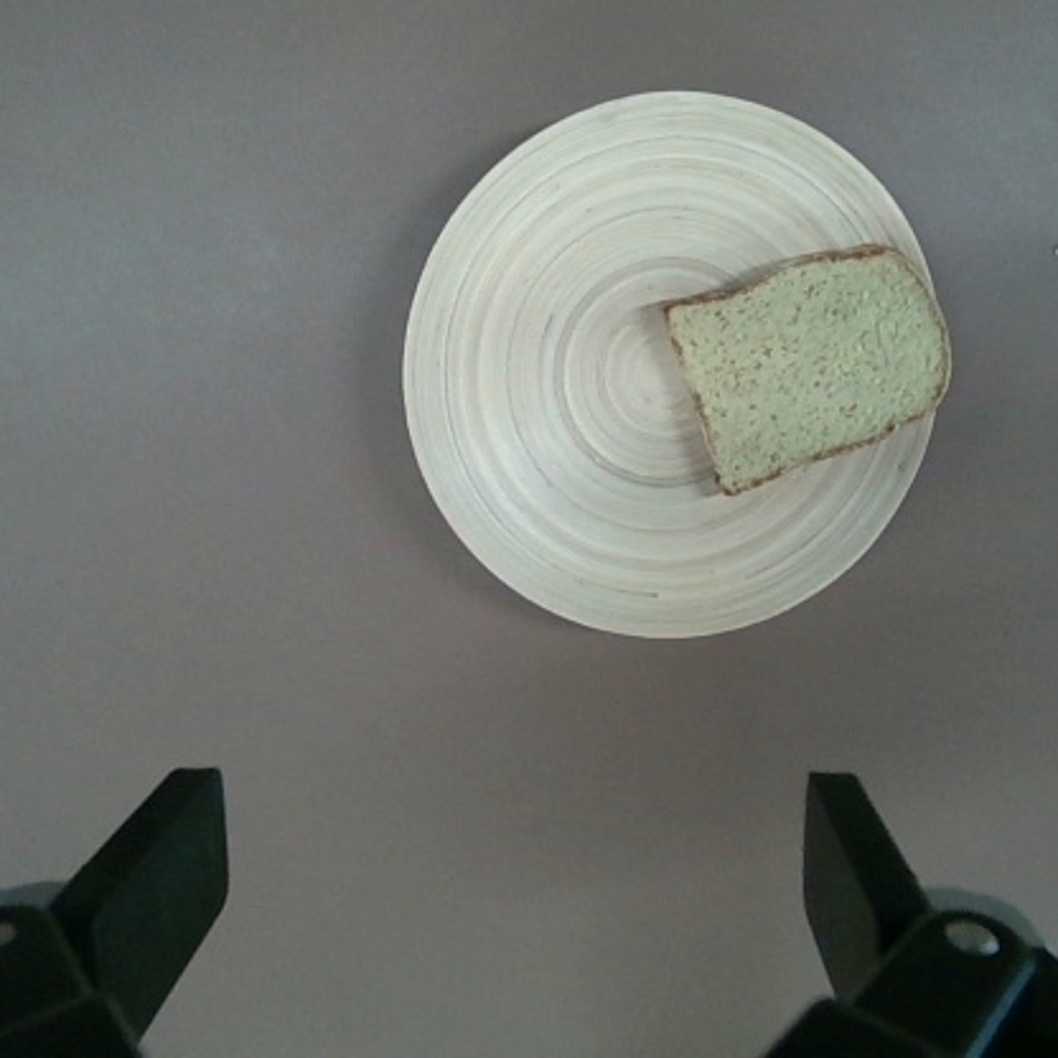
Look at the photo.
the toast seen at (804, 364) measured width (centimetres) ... 14
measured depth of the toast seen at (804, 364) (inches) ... 22
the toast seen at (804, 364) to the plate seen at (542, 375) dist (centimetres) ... 15
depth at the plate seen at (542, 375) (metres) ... 0.57
